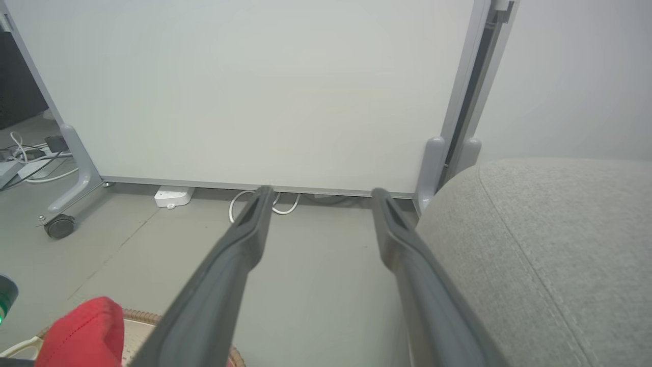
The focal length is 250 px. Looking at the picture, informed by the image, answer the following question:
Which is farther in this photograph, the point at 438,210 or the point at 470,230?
the point at 438,210

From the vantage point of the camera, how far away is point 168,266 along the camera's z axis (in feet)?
1.859

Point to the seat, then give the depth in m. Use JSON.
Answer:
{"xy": [549, 244], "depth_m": 0.174}

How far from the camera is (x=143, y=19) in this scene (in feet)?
1.593

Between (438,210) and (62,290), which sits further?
(62,290)

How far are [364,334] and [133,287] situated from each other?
0.490m

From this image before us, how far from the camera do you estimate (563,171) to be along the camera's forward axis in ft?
0.781

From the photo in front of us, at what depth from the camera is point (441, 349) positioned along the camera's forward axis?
5.2 cm

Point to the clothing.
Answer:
(84, 326)

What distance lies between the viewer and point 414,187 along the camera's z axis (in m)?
0.650

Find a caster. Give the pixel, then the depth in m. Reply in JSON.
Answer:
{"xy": [58, 225], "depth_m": 0.621}

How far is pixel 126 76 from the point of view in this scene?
0.556m

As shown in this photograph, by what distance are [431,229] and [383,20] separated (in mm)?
384

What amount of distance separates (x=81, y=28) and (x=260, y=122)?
1.389 ft

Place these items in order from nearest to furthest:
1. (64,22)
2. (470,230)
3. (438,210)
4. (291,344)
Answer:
(470,230)
(438,210)
(291,344)
(64,22)

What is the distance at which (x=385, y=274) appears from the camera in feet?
1.798

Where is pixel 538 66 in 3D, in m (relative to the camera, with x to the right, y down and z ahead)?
(0.417, -0.224, 0.460)

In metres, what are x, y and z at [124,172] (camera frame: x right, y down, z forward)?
(-0.588, -0.027, 0.722)

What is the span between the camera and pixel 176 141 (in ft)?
2.107

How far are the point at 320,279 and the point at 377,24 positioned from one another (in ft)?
1.709
